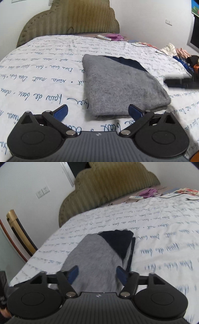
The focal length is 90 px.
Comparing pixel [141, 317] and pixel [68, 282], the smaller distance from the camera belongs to pixel [141, 317].
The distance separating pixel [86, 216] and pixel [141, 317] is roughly 78.3cm.
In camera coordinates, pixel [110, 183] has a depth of 102.9cm.
